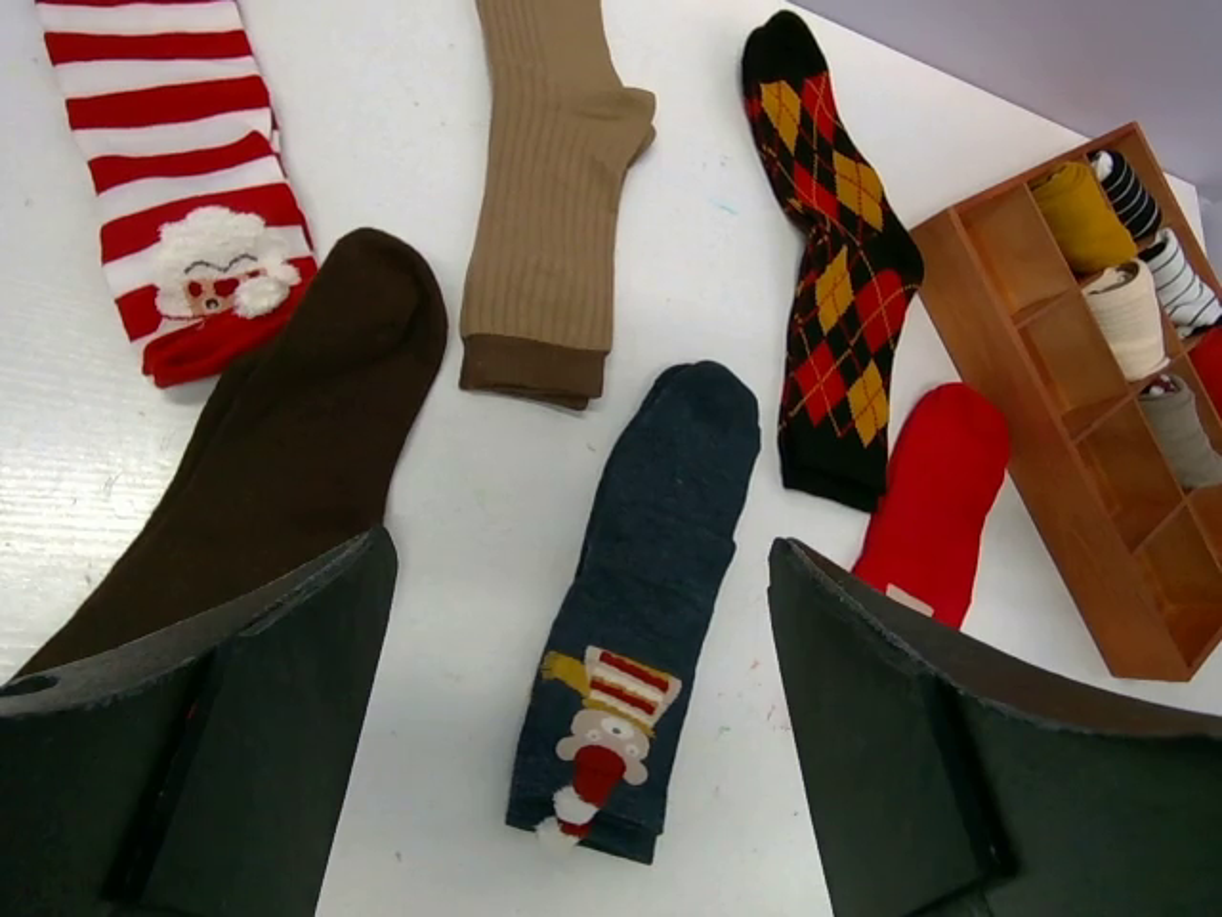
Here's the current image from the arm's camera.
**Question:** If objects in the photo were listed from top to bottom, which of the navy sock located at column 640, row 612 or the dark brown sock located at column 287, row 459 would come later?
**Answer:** the navy sock

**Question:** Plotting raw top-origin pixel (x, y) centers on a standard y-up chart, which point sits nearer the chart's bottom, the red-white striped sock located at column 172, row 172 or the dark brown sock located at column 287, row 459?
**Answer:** the red-white striped sock

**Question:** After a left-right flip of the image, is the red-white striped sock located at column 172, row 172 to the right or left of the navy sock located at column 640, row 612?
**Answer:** right

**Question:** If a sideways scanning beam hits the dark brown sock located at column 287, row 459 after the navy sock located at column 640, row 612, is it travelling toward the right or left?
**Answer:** left

